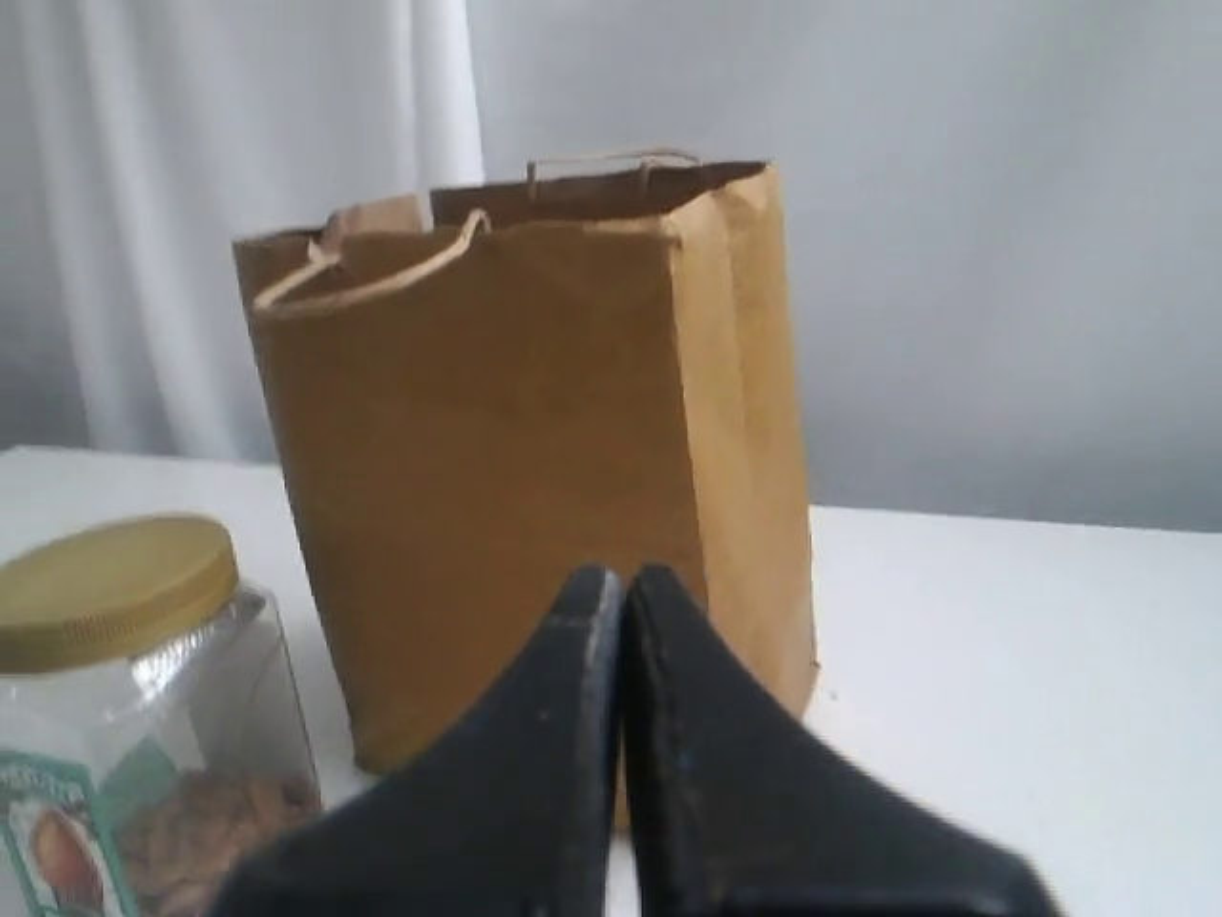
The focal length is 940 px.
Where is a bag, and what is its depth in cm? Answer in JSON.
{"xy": [535, 438], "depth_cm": 36.0}
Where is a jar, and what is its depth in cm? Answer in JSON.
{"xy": [134, 705], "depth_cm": 33.9}
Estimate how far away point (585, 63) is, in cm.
81.5
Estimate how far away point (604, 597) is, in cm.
10.6
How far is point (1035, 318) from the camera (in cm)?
70.9
